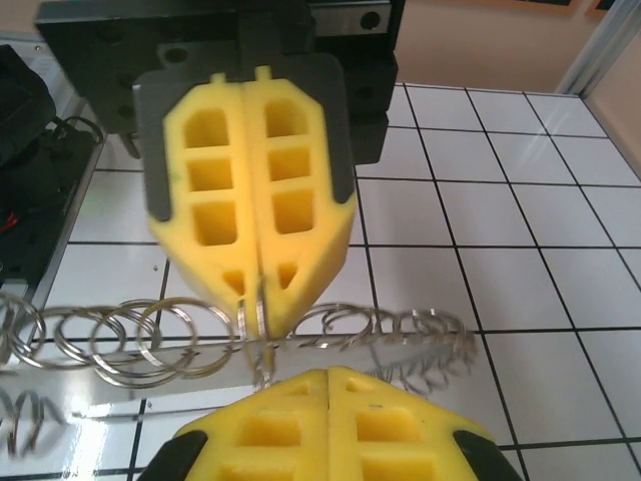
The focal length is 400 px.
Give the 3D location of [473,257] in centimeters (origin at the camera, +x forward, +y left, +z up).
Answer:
(42.9, -16.6, -1.3)

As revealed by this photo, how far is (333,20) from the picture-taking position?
11.9cm

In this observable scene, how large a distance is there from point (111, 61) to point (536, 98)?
68.1 centimetres

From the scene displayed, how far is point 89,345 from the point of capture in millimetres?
318

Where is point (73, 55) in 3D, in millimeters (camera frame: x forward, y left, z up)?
(107, 68, 52)

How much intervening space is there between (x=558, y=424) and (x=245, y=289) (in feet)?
1.17

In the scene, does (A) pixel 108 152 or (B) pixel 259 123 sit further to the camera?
(A) pixel 108 152

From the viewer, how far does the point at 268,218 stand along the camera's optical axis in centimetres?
9.5

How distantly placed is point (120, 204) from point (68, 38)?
0.34 m

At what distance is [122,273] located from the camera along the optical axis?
1.217 feet

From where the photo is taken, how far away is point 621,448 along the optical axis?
1.080ft

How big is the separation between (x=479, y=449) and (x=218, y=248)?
0.07 m

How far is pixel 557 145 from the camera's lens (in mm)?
562

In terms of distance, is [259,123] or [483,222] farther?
[483,222]

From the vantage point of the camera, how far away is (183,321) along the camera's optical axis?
0.35m

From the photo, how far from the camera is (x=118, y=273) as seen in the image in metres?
0.37

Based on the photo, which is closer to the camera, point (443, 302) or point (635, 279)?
point (443, 302)
